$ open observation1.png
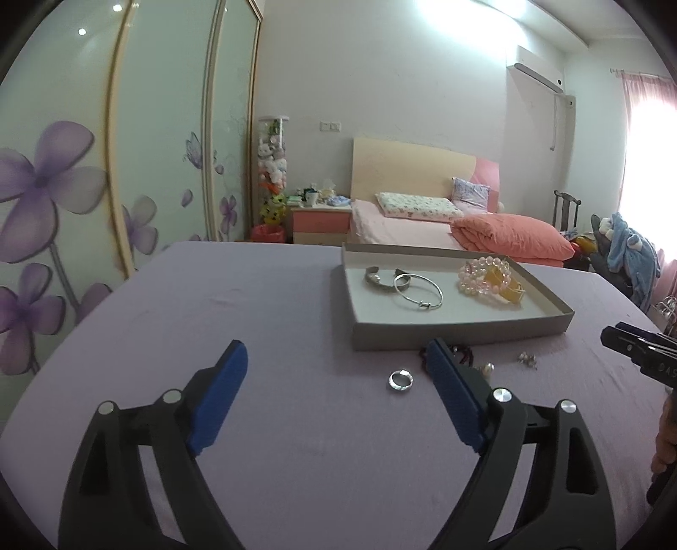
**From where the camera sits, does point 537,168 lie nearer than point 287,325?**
no

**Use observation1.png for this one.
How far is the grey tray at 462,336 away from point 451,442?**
about 11.9 cm

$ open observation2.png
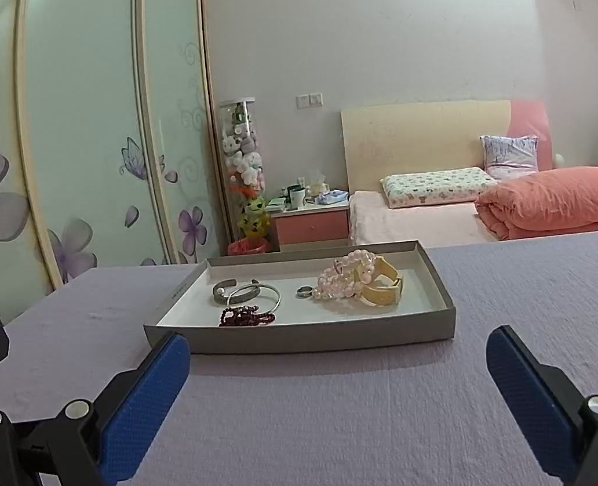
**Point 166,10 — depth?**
about 166.0 cm

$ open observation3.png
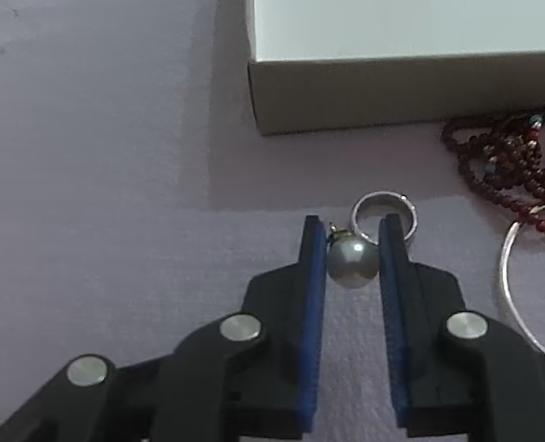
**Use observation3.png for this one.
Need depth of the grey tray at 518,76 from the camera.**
about 16.0 cm

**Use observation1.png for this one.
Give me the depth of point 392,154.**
about 204.1 cm

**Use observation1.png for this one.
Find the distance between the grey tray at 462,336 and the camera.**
about 24.6 cm

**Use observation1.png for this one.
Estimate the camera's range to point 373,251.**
about 42.2 cm

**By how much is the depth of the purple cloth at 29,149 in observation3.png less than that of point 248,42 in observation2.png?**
199.8 cm

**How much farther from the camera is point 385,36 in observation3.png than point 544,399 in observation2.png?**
14.8 cm

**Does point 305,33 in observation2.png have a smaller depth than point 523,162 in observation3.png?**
no

